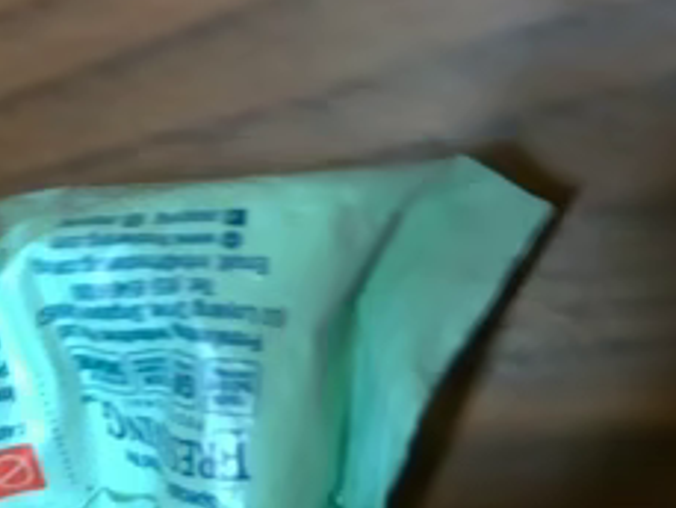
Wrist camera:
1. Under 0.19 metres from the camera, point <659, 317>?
Yes
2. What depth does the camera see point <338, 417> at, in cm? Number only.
9.0
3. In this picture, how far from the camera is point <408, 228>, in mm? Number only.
94
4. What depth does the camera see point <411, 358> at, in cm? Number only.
9.5
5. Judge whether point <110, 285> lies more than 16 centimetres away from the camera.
No
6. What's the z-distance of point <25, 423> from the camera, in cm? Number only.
9.3
